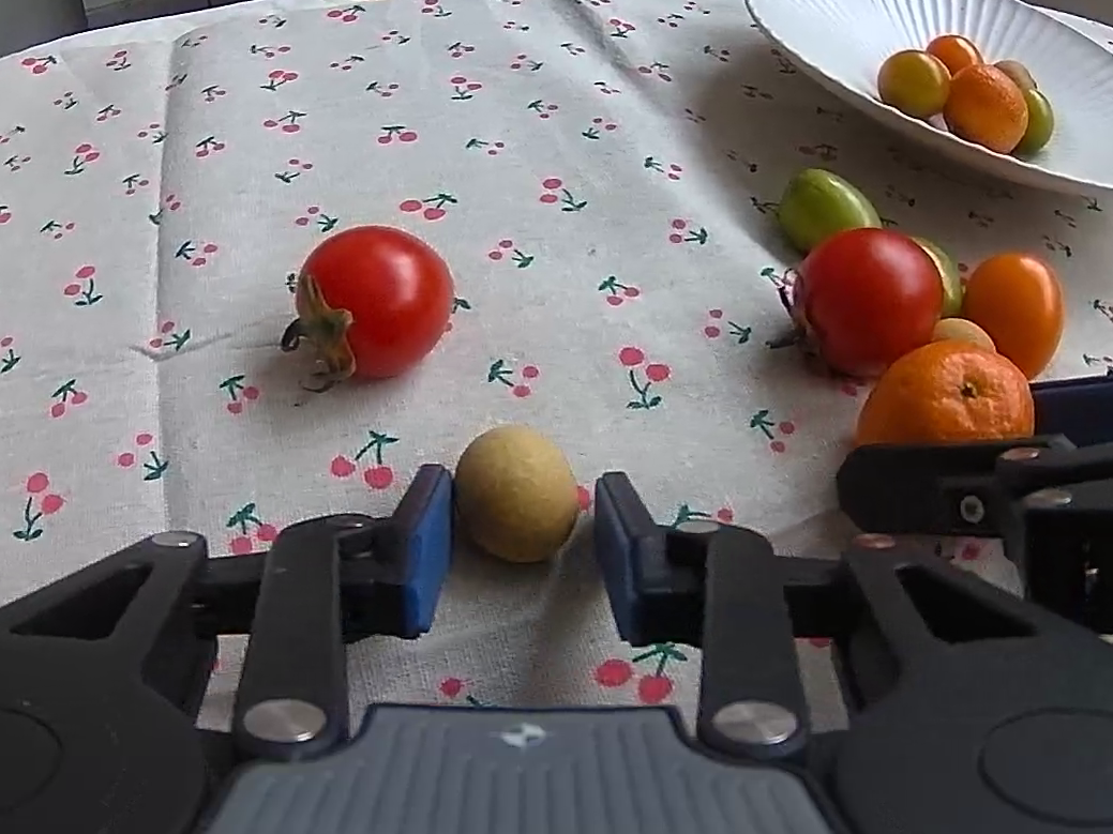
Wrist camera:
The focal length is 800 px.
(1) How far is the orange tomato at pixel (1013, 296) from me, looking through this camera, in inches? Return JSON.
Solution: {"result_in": 8}
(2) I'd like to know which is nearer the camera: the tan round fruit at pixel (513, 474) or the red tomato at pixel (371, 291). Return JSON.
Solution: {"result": "tan round fruit"}
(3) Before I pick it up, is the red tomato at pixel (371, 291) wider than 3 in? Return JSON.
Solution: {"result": false}
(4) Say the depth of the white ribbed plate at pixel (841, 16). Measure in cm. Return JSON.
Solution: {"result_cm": 33}
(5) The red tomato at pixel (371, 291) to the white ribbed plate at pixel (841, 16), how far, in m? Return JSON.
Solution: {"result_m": 0.27}
